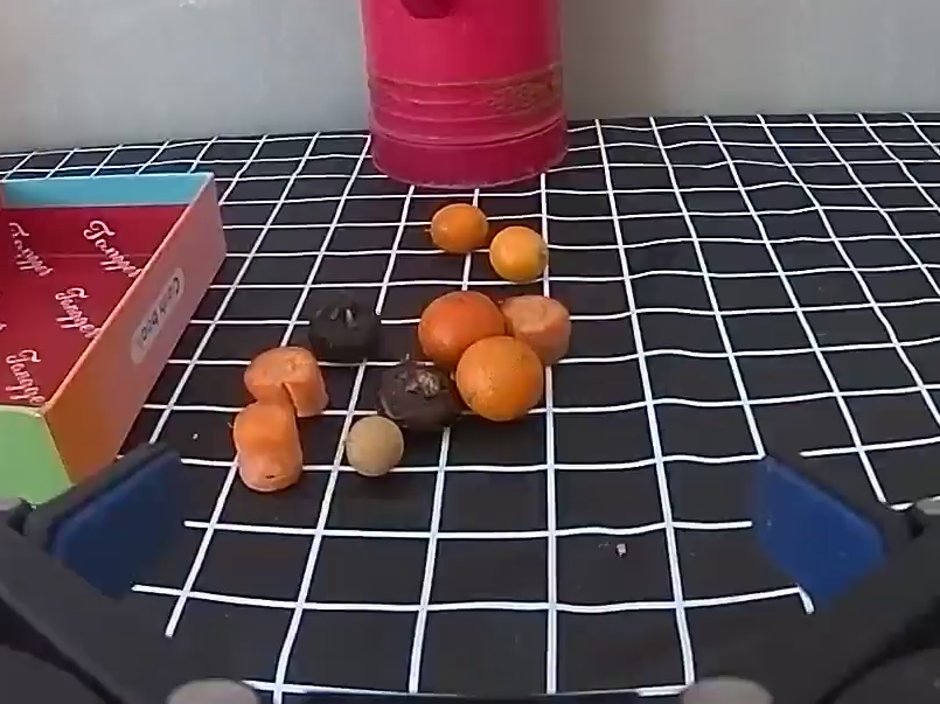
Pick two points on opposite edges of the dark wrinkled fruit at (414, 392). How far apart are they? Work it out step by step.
Real size ≈ 3.6 cm
Edge pixels: (390, 368), (446, 425)
Apparent size = √((446 - 390)² + (425 - 368)²) = 80 px
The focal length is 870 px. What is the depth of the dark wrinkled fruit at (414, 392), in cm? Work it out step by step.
Distance = focal length × real size / apparent size = 870 × 3.6 / 80 = 39.1 cm
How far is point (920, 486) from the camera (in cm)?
32.1
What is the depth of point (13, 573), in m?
0.070
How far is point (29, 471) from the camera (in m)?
0.325
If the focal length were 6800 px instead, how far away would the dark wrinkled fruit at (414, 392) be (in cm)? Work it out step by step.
Distance = focal length × real size / apparent size = 6800 × 3.6 / 80 = 306.0 cm
